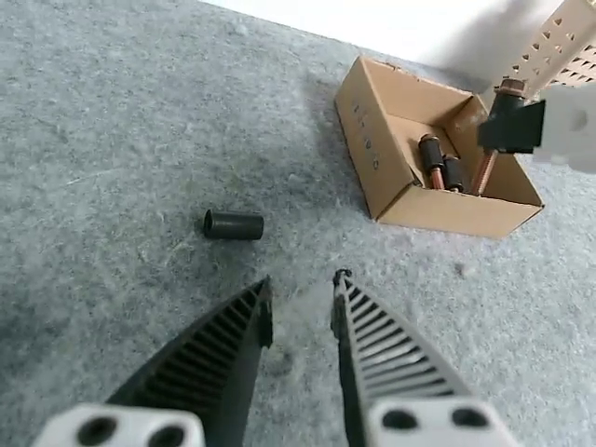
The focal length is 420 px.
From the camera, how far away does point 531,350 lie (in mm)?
325

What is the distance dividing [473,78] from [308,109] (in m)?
0.347

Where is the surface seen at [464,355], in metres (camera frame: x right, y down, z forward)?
(0.114, 0.092, 0.293)

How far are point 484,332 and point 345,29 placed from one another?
0.367m

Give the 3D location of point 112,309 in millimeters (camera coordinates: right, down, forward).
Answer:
(-94, 44, 211)

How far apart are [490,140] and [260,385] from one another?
19.3 cm

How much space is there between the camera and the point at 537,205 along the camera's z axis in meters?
0.365

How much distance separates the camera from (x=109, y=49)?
0.323m

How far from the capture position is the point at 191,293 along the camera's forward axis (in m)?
0.234

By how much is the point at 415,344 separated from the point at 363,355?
0.040 feet

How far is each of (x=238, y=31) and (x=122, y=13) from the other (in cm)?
10.8

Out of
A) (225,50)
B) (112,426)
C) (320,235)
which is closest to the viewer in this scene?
(112,426)

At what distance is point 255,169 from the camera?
0.314 m

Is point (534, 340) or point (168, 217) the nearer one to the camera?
point (168, 217)

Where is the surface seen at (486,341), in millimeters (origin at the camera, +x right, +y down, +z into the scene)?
(138, 87, 310)

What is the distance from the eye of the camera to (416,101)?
0.439 metres

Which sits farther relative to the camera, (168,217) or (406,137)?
(406,137)

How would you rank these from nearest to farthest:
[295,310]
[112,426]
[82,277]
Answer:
[112,426]
[82,277]
[295,310]

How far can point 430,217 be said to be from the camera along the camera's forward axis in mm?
341

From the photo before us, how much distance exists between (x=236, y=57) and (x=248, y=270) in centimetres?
22.6

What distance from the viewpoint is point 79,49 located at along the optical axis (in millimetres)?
310

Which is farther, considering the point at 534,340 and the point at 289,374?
the point at 534,340

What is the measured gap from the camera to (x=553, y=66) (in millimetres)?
485
